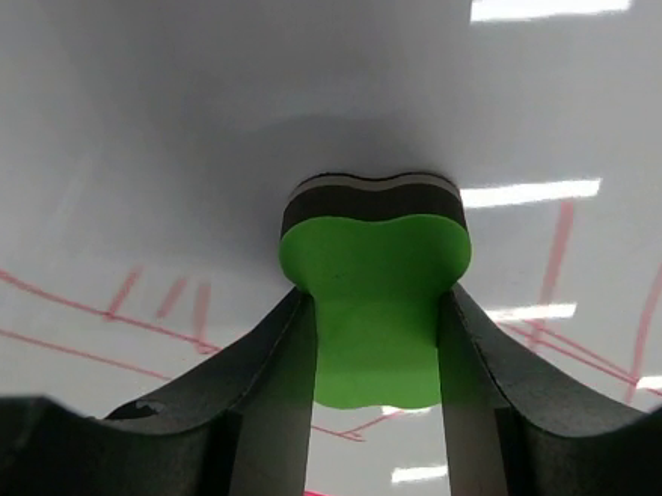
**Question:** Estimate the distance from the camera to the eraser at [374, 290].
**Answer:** 13.9 cm

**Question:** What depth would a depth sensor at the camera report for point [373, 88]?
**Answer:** 12.1 cm

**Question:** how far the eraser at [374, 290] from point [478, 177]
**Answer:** 3.6 cm

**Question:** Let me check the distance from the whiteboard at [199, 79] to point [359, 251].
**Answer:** 4.9 cm

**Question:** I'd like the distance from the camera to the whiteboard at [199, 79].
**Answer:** 12.2 cm

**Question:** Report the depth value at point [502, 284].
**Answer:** 16.2 cm

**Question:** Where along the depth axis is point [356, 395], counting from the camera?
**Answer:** 16.0 cm

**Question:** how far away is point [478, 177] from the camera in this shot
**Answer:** 13.6 cm

